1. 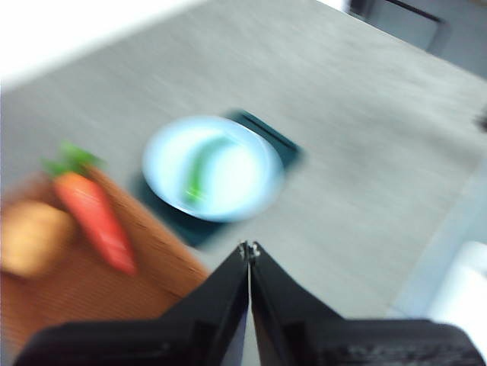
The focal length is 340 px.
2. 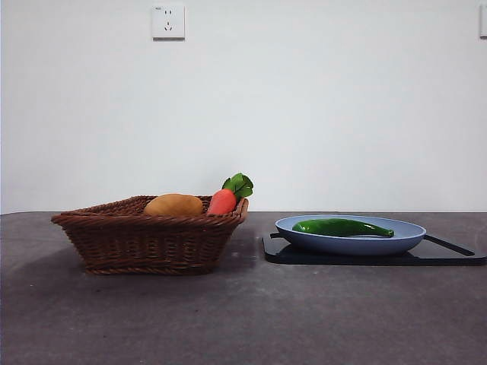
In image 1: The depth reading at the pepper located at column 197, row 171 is 58.1 centimetres.
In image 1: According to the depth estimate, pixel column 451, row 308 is 46.6 centimetres from the camera.
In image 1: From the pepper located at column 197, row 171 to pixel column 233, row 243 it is 14.6 centimetres.
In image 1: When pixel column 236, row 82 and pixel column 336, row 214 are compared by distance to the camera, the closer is pixel column 336, row 214.
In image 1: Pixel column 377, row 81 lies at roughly 77.4 centimetres from the camera.
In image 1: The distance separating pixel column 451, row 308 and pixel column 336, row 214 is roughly 19.7 centimetres.
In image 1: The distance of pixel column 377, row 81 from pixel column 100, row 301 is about 69.3 centimetres.
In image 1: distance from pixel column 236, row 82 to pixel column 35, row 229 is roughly 47.7 centimetres
